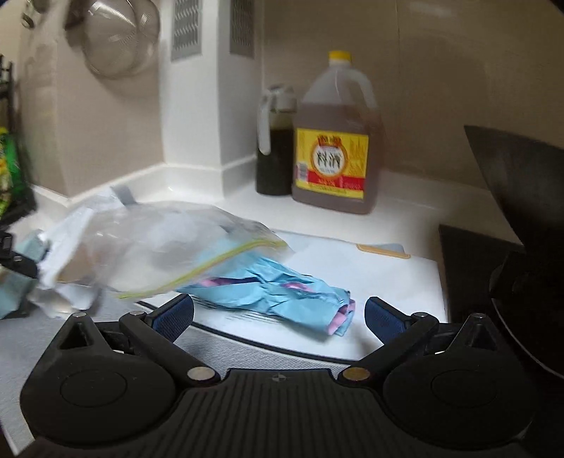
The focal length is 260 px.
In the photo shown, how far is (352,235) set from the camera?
0.34 metres

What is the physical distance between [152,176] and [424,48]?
1.834 feet

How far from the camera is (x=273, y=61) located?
0.45 meters

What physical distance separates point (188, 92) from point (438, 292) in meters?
0.47

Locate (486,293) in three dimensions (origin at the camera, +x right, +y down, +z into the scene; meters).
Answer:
(0.220, 0.063, 0.212)

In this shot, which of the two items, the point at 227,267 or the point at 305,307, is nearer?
the point at 305,307

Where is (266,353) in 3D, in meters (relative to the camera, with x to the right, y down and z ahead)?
(-0.010, 0.080, 0.165)

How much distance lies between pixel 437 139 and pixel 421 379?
18.23 inches

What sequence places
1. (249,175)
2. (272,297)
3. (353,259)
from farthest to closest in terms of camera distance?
(249,175) → (353,259) → (272,297)

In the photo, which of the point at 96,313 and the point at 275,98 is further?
the point at 275,98

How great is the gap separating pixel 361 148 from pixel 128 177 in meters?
0.40

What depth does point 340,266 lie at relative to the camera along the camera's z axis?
24.0 centimetres

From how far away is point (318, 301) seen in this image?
154mm

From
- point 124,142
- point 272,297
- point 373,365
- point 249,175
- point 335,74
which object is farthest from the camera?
point 249,175

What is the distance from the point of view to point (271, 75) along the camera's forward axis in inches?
18.28

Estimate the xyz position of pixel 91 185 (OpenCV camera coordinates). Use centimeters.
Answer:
(-31.7, -8.3, 35.2)

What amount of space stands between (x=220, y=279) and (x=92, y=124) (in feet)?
1.19

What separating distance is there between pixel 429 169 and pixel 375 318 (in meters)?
0.41

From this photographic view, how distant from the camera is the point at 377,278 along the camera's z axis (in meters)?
0.22

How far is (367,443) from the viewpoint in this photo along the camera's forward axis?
3.5 centimetres

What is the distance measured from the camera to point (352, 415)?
0.04m

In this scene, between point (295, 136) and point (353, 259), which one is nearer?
point (353, 259)

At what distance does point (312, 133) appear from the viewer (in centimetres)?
37.3
